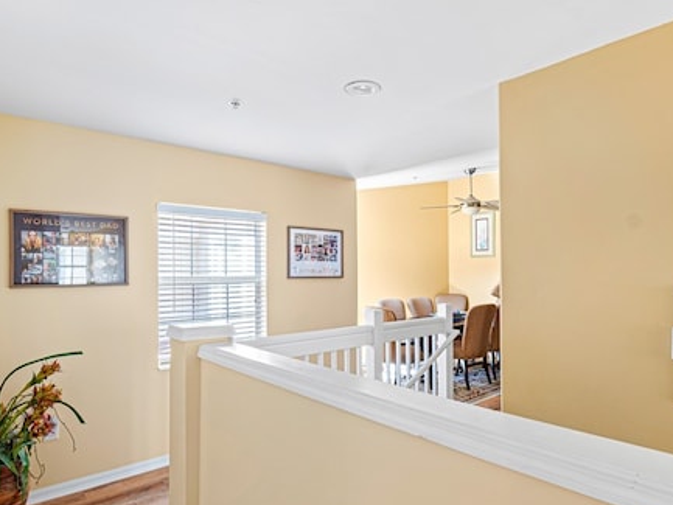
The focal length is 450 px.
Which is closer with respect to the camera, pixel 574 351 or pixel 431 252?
pixel 574 351

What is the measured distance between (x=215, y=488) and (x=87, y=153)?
2.25 m

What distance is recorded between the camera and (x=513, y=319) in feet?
7.02

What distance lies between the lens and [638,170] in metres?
1.71

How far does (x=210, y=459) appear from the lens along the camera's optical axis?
2.03m

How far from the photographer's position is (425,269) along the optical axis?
24.2 ft

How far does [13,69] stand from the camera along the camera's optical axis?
2.25 metres

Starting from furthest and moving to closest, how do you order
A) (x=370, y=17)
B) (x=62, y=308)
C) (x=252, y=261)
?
1. (x=252, y=261)
2. (x=62, y=308)
3. (x=370, y=17)

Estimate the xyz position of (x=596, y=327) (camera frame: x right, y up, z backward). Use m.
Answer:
(1.11, -0.32, -1.81)

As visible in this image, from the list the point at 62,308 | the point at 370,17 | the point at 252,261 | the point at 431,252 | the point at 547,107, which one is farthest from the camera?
the point at 431,252

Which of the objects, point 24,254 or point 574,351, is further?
point 24,254

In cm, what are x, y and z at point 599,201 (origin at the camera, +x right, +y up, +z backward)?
(112, 22, -183)

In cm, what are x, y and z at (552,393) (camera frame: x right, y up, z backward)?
(99, -65, -195)

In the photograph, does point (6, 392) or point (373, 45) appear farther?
point (6, 392)

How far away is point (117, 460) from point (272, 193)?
2251 mm

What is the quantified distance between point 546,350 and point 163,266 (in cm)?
266

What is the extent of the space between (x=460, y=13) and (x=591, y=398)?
1.62m

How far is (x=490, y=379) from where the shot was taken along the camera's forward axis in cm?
515

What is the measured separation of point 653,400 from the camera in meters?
1.60

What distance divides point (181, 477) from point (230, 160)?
2.38 meters

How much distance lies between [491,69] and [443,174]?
259 centimetres

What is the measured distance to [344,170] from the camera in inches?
163

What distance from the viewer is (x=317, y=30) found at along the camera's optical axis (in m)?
1.79
